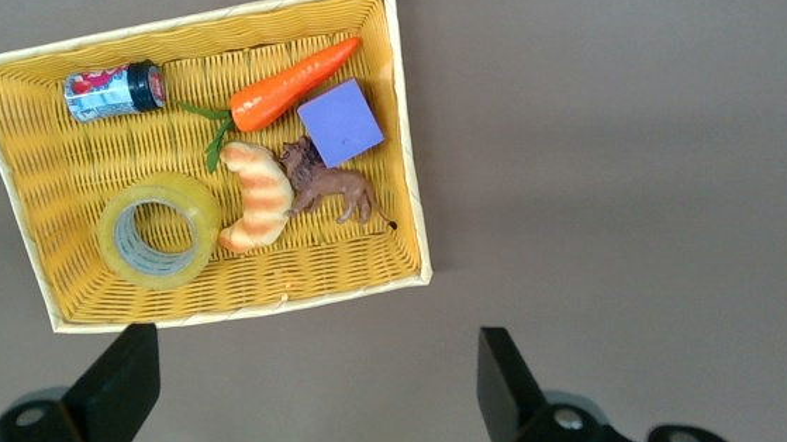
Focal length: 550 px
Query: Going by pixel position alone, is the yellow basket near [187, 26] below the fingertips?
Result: No.
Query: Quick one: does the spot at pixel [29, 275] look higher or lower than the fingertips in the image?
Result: The spot at pixel [29, 275] is higher in the image.
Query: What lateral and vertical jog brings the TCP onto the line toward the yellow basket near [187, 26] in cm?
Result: Just 13.6 centimetres left and 12.4 centimetres up.
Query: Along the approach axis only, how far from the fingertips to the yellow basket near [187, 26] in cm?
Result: 33.0 centimetres in the pointing direction.
